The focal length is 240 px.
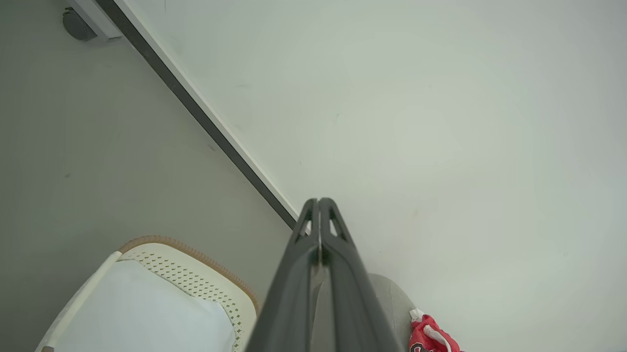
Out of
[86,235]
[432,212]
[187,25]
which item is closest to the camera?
[86,235]

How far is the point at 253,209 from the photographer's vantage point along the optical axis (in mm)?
793

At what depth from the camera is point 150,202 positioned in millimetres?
516

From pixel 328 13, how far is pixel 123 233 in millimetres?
633

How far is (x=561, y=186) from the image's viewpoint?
67.2 centimetres

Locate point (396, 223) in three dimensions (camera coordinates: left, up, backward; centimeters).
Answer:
(-29.1, -12.8, -83.7)

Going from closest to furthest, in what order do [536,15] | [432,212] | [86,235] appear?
1. [86,235]
2. [536,15]
3. [432,212]

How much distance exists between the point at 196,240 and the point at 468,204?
802 mm

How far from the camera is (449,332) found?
3.833ft

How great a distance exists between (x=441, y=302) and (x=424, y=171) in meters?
0.70

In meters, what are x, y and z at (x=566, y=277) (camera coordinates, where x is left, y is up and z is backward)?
(-0.974, -0.350, -0.867)

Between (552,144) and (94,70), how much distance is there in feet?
3.76

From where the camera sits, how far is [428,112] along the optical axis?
2.032 feet

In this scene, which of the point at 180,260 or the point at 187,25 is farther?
the point at 187,25

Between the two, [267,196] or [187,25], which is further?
[267,196]

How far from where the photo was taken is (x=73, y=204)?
1.305 feet

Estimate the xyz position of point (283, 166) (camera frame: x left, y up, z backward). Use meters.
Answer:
(0.097, 0.065, -0.776)

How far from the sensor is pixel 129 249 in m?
0.32

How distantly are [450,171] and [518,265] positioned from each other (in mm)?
523

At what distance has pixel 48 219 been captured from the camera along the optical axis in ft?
1.19

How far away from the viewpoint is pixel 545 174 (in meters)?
0.66

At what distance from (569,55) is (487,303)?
0.97 meters

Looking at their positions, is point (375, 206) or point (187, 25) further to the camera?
point (375, 206)
